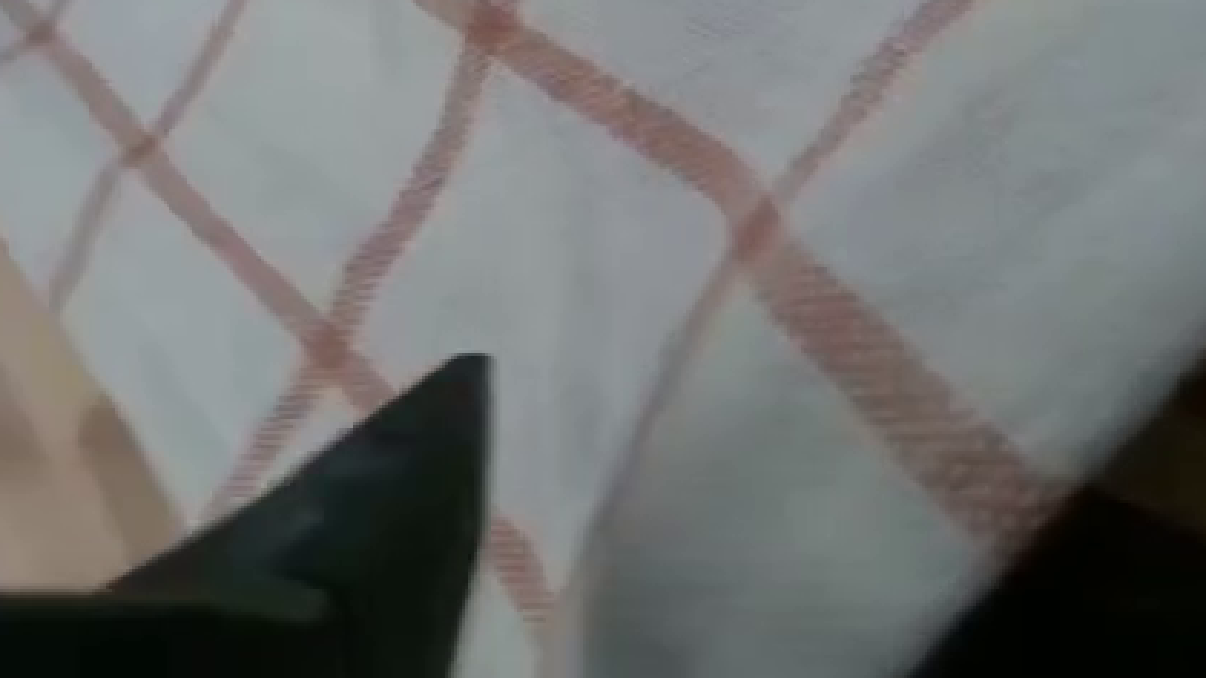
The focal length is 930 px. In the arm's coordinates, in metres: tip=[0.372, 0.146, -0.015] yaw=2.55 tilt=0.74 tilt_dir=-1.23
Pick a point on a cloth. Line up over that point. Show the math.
Cloth: pixel (796, 73)
Spot straight below the gripper: (672, 389)
Gap right in the picture ≈ 0.013 m
Gap up in the picture ≈ 0.036 m
Picture right, in the arm's axes = (cos(yaw), sin(yaw)) = (cos(2.55), sin(2.55)) = (-0.830, 0.558)
Picture up, in the arm's axes = (-sin(yaw), cos(yaw)) = (-0.558, -0.830)
Move = gap right × picture right + gap up × picture up = 0.013 × (-0.830, 0.558) + 0.036 × (-0.558, -0.830) = (-0.031, -0.023) m
New position = tip + move = (0.372, 0.146) + (-0.031, -0.023) = (0.341, 0.123) m
Length of the move = √((-0.031)² + (-0.023)²) = 0.039 m
Lined up to begin with (within 0.02 m)? 0.039 ≥ 0.02, so no
